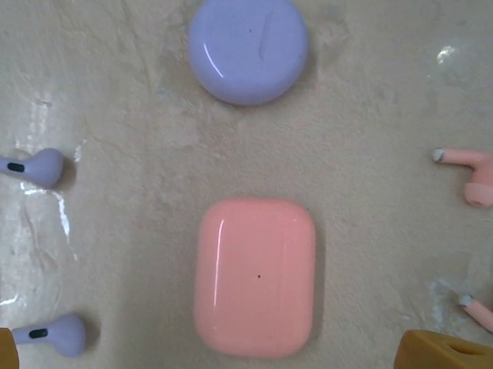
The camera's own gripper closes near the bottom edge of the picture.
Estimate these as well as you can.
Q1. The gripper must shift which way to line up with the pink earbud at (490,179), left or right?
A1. Right

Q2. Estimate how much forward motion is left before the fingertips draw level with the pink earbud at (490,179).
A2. About 0.076 m

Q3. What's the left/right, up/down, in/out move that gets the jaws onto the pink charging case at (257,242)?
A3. Right by 0.017 m / up by 0.003 m / forward by 0.050 m

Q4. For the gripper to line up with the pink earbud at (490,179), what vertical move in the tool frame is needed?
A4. Up by 0.018 m

